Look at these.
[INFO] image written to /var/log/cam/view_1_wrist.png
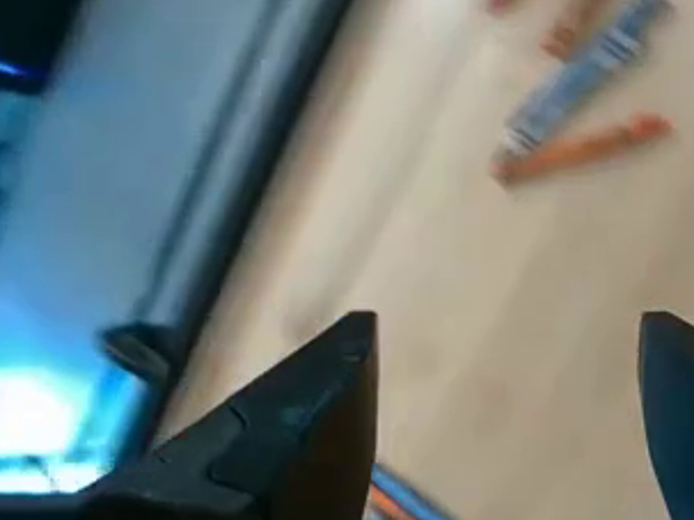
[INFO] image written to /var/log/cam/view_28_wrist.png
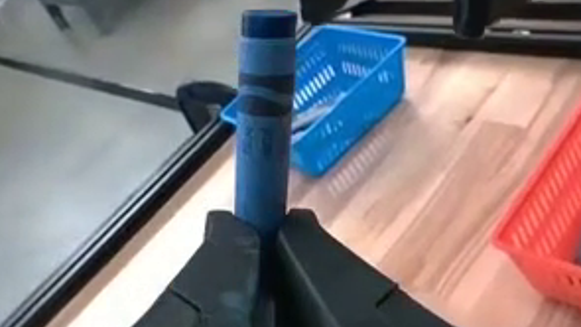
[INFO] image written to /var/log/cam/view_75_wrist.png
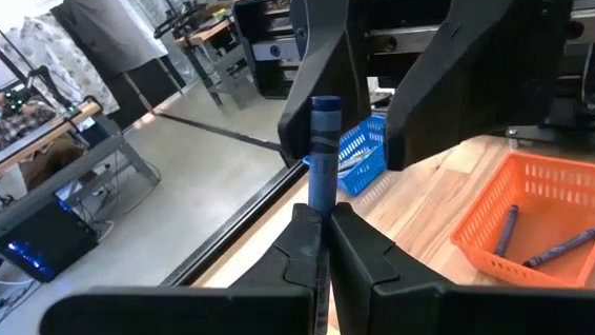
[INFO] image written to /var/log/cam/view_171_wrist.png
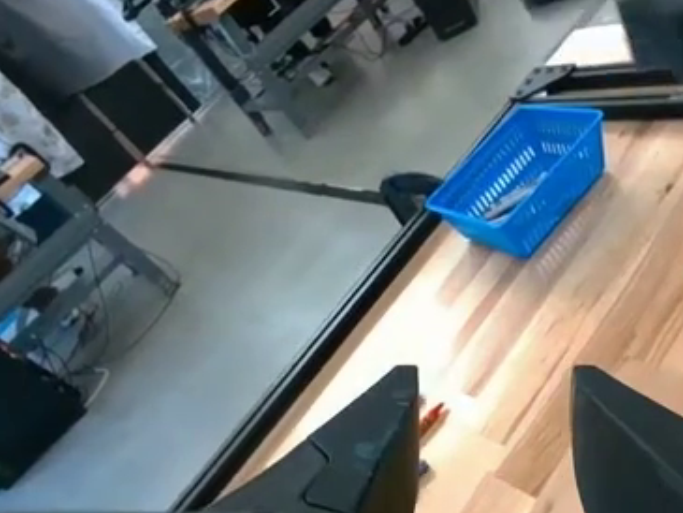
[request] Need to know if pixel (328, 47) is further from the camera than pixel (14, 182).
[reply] yep
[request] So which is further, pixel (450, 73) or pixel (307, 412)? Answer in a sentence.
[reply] Checking pixel (450, 73) against pixel (307, 412), the farther from the camera turns out to be pixel (450, 73).
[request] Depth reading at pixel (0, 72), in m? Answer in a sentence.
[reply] The camera sees pixel (0, 72) at a depth of 4.35 meters.
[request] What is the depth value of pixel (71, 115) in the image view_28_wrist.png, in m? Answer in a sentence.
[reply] The z-distance from the camera to pixel (71, 115) in the image view_28_wrist.png is 2.97 meters.
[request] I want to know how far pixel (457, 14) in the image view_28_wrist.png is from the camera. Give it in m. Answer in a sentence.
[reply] The z-distance from the camera to pixel (457, 14) in the image view_28_wrist.png is 0.12 meters.
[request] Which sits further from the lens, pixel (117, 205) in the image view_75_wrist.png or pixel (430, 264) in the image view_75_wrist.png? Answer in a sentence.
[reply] Between pixel (430, 264) in the image view_75_wrist.png and pixel (117, 205) in the image view_75_wrist.png, the greater distance from the camera belongs to pixel (117, 205) in the image view_75_wrist.png.
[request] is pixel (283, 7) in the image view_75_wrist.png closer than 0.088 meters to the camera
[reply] nope
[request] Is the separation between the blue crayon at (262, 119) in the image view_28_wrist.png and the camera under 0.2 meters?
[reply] yep
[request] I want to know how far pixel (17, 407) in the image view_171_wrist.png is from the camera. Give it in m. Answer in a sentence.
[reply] From where the picture was taken, pixel (17, 407) in the image view_171_wrist.png is about 2.83 meters away.
